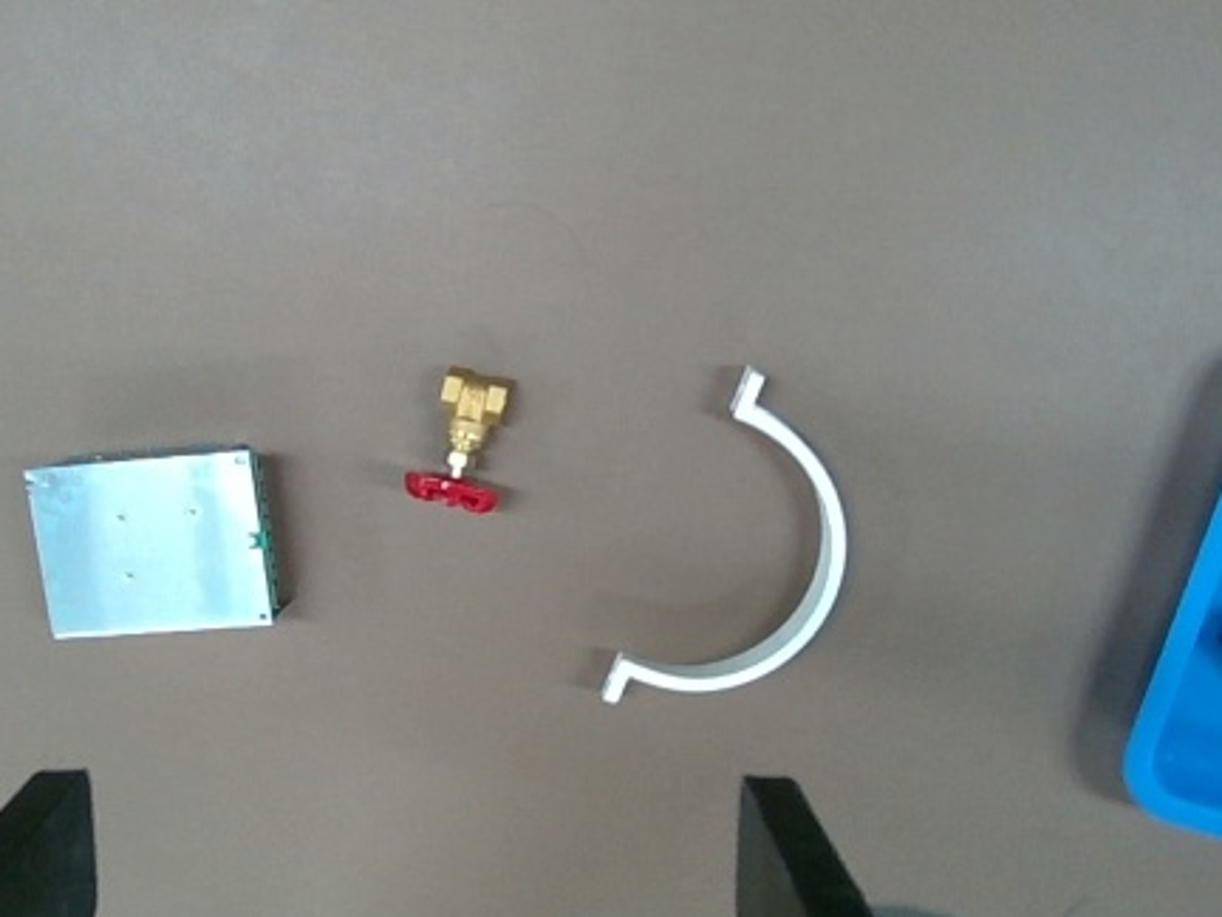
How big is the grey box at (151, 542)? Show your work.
Real span ≈ 13.4 cm
Edge pixels: (39, 550), (270, 534)
Span in the image = √((270 − 39)² + (550 − 534)²) = 232 px
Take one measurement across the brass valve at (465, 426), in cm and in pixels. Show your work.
Real span ≈ 5.5 cm
Edge pixels: (451, 473), (481, 375)
Span in the image = √((481 − 451)² + (473 − 375)²) = 102 px
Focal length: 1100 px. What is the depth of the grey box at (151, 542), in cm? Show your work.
Depth = focal length × real span ÷ span in the image = 1100 × 13.4 ÷ 232 = 63.5 cm
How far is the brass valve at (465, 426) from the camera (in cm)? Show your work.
Depth = focal length × real span ÷ span in the image = 1100 × 5.5 ÷ 102 = 59.3 cm
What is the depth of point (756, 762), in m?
0.629
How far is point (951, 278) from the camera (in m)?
0.578
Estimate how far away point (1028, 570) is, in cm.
59.8
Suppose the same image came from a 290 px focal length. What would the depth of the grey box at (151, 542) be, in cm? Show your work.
Depth = focal length × real span ÷ span in the image = 290 × 13.4 ÷ 232 = 16.8 cm
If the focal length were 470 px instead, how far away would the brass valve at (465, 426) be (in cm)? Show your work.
Depth = focal length × real span ÷ span in the image = 470 × 5.5 ÷ 102 = 25.3 cm
